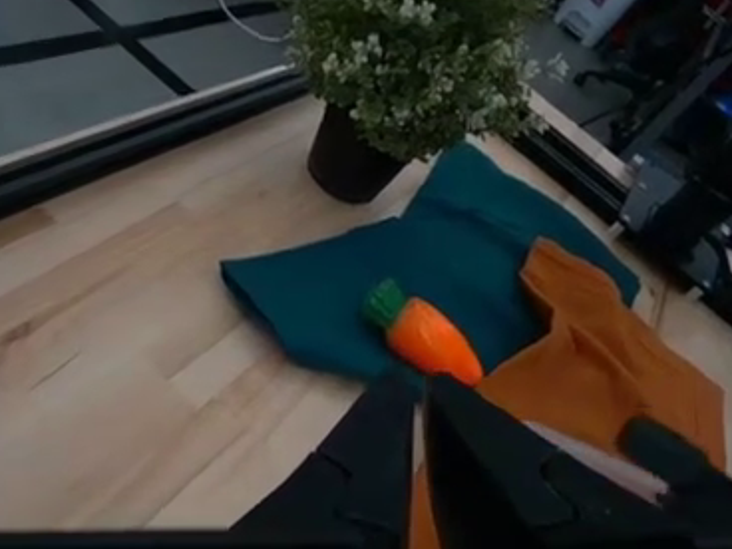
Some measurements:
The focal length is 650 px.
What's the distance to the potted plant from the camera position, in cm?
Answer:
36.6 cm.
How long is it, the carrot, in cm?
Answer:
8.9 cm.
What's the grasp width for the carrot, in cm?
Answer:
3.6 cm.
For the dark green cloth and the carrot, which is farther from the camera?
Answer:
The dark green cloth.
